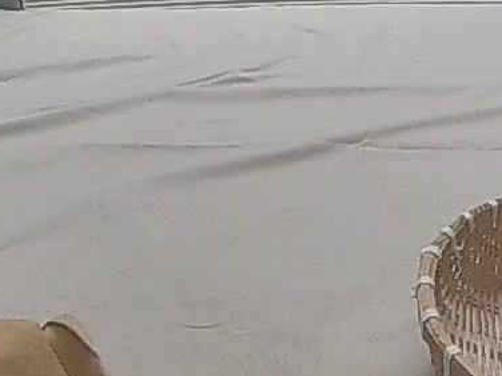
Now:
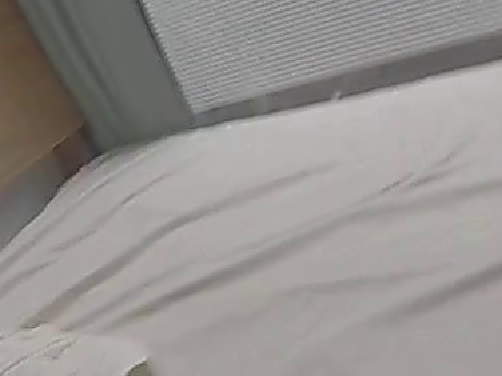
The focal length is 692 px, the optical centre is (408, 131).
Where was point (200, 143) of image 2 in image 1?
[25, 19]
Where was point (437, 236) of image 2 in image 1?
[235, 125]
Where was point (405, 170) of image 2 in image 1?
[219, 72]
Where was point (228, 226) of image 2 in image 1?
[35, 91]
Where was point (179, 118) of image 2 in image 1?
out of view
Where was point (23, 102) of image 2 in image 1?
out of view
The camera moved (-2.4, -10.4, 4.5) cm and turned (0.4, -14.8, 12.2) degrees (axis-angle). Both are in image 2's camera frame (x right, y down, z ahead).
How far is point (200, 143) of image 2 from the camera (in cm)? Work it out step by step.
In image 1: (25, 19)
Lens distortion: too large to triangulate
Estimated depth ≈ 148.0 cm
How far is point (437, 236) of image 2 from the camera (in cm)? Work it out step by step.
In image 1: (235, 125)
Lens distortion: small
With the camera's turn undone = (235, 125) rotated by (-0.4, 14.8, -12.2) degrees = (419, 147)
Disparity in y = 147 − 236 = -89 px
Pixels from centre = 147 − 131 = 16 px
Depth = (focal length × move down − pixels from centre × move ahead) / disparity = (692 × (-10.4) − 16 × 4.5) / (-89) = (-7196.8 − 72) / (-89) = -7268.8 / (-89) = 81.7 cm
